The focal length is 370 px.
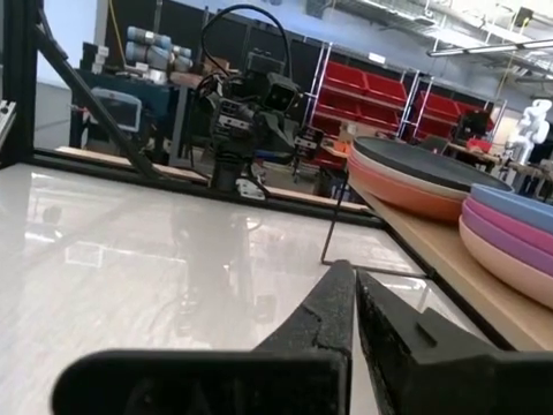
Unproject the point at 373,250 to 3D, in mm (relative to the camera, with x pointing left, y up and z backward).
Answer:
(-176, -78, -660)

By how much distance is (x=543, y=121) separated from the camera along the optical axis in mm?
2786

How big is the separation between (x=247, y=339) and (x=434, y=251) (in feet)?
0.657

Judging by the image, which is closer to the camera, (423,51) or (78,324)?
(78,324)

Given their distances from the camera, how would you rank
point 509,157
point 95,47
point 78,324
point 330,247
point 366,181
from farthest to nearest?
point 509,157
point 95,47
point 330,247
point 366,181
point 78,324

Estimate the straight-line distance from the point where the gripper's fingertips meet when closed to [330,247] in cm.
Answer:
52.4

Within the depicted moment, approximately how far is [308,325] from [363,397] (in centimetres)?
31.4

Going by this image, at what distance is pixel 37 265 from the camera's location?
1.348 feet

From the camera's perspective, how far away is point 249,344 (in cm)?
36.6

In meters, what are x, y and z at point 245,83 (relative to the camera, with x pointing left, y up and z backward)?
(0.048, 0.202, -0.615)

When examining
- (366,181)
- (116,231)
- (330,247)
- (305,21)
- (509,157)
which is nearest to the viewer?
(366,181)

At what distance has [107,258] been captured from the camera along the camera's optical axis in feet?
1.476

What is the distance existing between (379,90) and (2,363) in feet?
12.703

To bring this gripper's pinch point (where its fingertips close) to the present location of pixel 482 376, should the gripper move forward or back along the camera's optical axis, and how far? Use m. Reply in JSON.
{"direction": "back", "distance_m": 0.071}

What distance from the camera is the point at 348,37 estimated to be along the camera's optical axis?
441.0 cm

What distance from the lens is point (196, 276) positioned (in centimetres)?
45.6

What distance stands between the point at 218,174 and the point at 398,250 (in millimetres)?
367

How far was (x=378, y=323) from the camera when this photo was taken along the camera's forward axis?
76 millimetres

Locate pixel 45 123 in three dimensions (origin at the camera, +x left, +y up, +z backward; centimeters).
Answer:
(209.8, 76.3, -359.9)

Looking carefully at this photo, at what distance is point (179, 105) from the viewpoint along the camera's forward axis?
8.471 ft

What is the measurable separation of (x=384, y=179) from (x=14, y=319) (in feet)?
1.176

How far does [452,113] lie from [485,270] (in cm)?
422.1

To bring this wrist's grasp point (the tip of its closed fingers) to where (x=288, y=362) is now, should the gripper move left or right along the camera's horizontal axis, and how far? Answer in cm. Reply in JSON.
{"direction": "left", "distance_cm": 2.0}

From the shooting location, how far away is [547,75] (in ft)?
14.206

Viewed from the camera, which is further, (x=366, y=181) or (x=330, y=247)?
(x=330, y=247)

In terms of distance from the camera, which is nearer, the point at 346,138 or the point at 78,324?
the point at 78,324

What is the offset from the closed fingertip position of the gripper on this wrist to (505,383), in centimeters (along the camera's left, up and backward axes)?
(-0.1, 0.2, 7.4)
